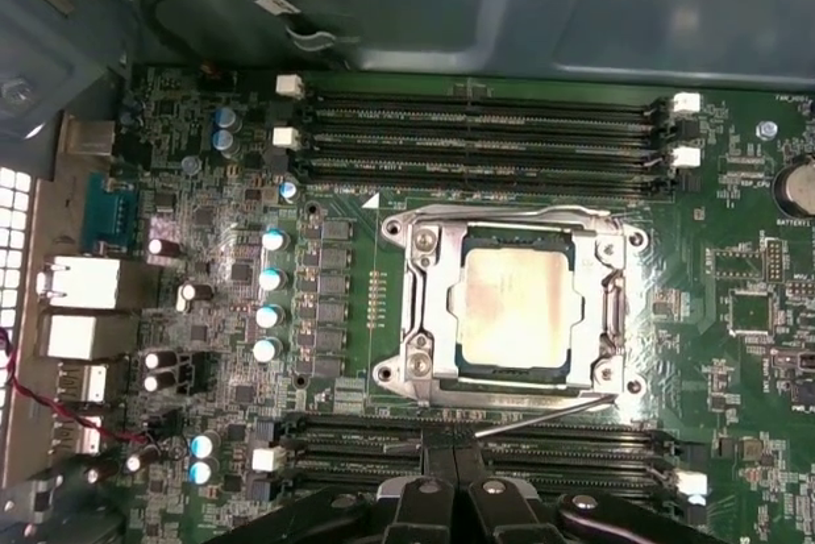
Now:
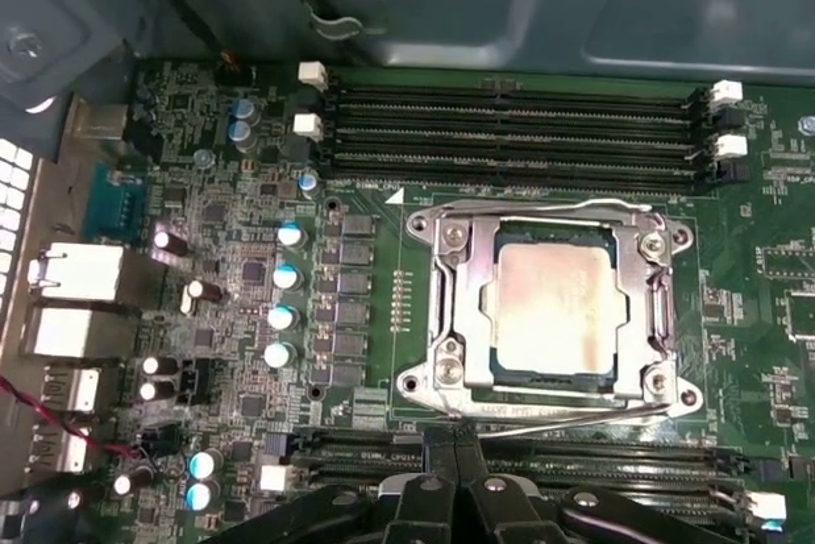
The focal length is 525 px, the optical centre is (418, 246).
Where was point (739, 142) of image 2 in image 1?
[692, 155]
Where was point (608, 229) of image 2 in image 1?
[569, 234]
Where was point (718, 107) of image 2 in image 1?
[676, 118]
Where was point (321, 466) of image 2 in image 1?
[307, 446]
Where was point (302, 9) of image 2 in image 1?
[277, 23]
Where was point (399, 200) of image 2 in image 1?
[375, 205]
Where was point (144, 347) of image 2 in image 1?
[145, 340]
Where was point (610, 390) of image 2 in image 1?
[563, 381]
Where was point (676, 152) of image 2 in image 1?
[636, 158]
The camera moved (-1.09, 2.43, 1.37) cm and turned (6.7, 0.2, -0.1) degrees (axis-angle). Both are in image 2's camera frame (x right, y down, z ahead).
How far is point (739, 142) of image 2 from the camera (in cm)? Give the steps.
In image 1: (692, 155)
Lens distortion: small
Corrected for the turn = (692, 155) rotated by (-6.7, -0.2, 0.1) degrees = (686, 218)
Parallax in y = 218 − 142 = 76 px
Pixels from centre = 218 − 246 = -28 px
Depth = (focal length × move down − pixels from centre × move ahead) / parallax = (525 × 2.43 − (-28) × 1.37) / 76 = (1275.75 − (-38.36)) / 76 = 1314.11 / 76 = 17.3 cm
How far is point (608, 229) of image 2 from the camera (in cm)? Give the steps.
In image 1: (569, 234)
Lens distortion: small
Corrected for the turn = (569, 234) rotated by (-6.7, -0.2, 0.1) degrees = (568, 296)
Parallax in y = 296 − 229 = 67 px
Pixels from centre = 296 − 246 = 50 px
Depth = (focal length × move down − pixels from centre × move ahead) / parallax = (525 × 2.43 − 50 × 1.37) / 67 = (1275.75 − 68.5) / 67 = 1207.25 / 67 = 18.0 cm
